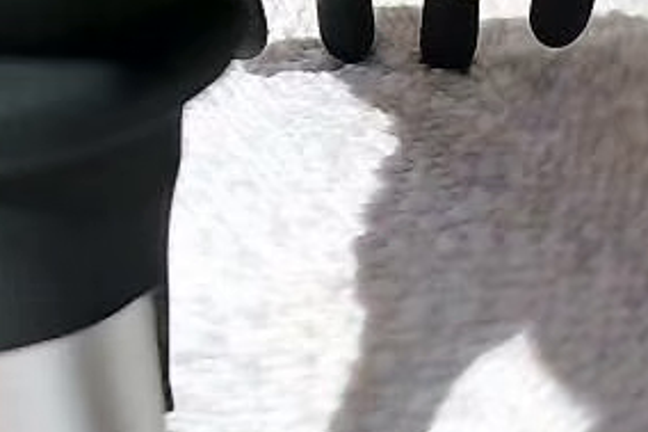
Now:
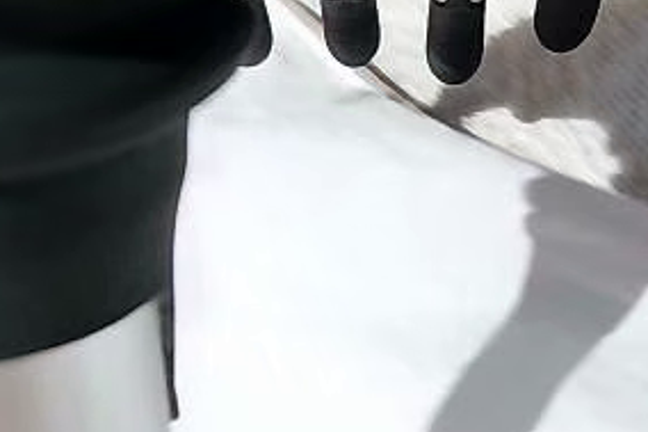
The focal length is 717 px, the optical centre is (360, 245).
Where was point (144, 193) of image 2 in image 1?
on the gripper
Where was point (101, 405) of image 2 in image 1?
on the gripper
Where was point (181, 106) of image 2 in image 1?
on the gripper
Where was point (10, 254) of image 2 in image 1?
on the gripper
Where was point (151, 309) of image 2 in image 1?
on the gripper
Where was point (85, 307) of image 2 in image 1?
on the gripper
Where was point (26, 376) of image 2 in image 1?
on the gripper
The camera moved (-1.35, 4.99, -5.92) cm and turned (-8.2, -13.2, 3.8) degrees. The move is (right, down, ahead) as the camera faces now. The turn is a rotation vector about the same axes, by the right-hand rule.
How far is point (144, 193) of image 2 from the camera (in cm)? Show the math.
Same point in image 1: it moves with the camera, so can't triangulate
Estimated depth ≈ 6.3 cm
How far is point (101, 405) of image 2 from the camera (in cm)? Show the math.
Same point in image 1: it moves with the camera, so can't triangulate
Estimated depth ≈ 7.0 cm
